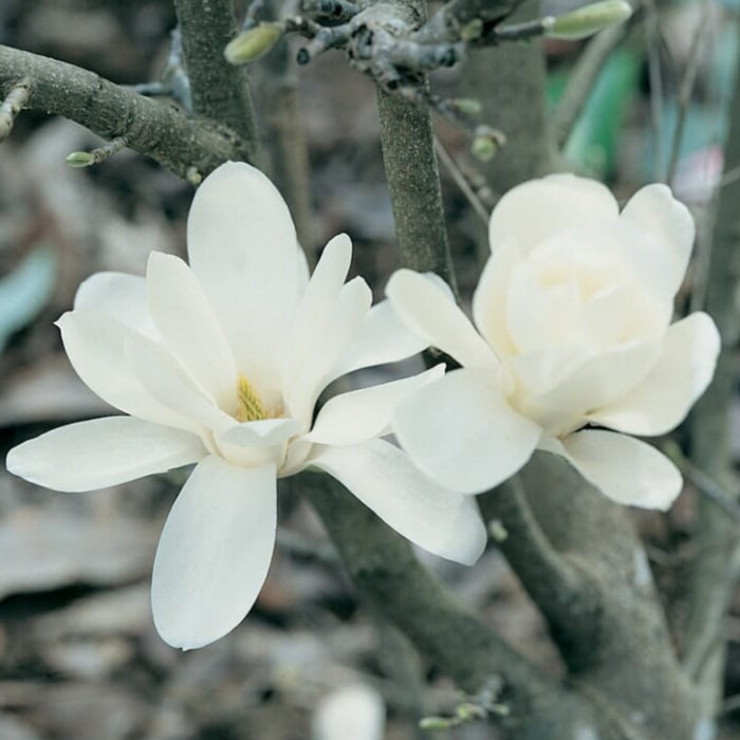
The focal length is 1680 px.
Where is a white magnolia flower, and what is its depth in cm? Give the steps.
Location: (240, 400)
Opposite edges: (202, 184), (253, 603)
Size in pixels = sqrt((253 - 202)^2 + (603 - 184)^2) = 422 px
Real size: about 10.6 cm
Depth = focal length * real size / size in pixels = 1680 * 10.6 / 422 = 42.2 cm
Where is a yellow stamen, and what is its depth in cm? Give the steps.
Location: (248, 402)
Opposite edges: (240, 373), (254, 421)
Size in pixels = sqrt((254 - 240)^2 + (421 - 373)^2) = 50 px
Real size: about 1.3 cm
Depth = focal length * real size / size in pixels = 1680 * 1.3 / 50 = 43.7 cm
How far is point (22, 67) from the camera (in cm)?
41.9
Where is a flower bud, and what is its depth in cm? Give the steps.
Location: (253, 43)
Opposite edges: (226, 58), (281, 26)
Size in pixels = sqrt((281 - 226)^2 + (58 - 26)^2) = 64 px
Real size: about 1.4 cm
Depth = focal length * real size / size in pixels = 1680 * 1.4 / 64 = 36.8 cm
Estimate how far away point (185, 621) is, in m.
0.41
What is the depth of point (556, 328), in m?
0.38
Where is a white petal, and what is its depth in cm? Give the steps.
Location: (246, 263)
Opposite edges: (229, 162), (267, 384)
Size in pixels = sqrt((267 - 229)^2 + (384 - 162)^2) = 225 px
Real size: about 6.0 cm
Depth = focal length * real size / size in pixels = 1680 * 6.0 / 225 = 44.8 cm
